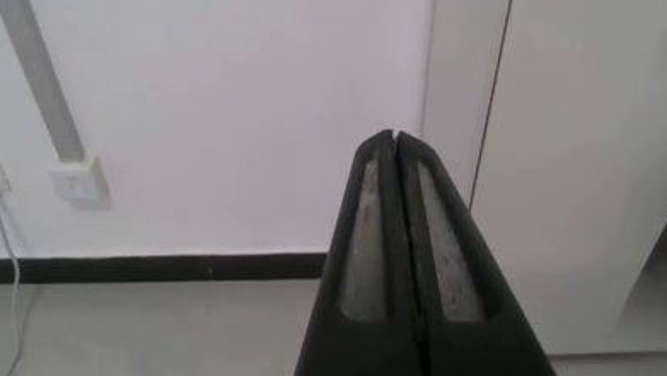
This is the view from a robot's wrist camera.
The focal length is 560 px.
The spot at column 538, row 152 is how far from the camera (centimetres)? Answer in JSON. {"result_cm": 52.9}
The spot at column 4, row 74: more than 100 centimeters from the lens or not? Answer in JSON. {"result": false}
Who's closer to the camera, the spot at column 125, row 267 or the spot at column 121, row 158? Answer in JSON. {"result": "spot at column 121, row 158"}
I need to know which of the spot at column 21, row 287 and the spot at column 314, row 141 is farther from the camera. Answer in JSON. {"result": "spot at column 21, row 287"}
